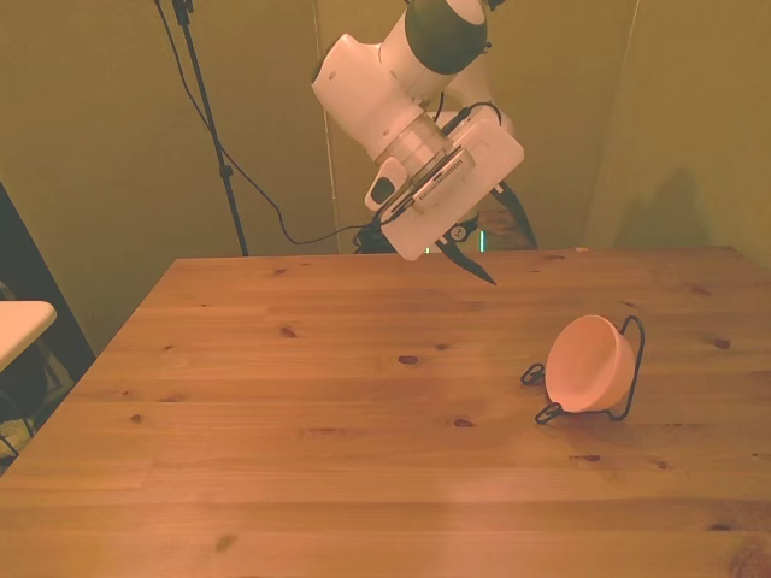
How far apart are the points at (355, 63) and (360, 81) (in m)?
0.021
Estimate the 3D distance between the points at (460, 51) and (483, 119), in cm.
8.0
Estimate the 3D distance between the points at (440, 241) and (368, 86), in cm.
20.4
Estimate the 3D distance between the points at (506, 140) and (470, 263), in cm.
15.6
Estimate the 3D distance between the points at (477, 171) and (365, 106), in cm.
15.4
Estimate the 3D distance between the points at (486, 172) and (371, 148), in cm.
14.2
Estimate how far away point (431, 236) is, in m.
0.602
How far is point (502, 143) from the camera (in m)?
0.569
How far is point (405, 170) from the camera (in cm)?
56.0
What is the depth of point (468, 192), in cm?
58.5
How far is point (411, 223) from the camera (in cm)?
59.9
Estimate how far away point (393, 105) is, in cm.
54.4
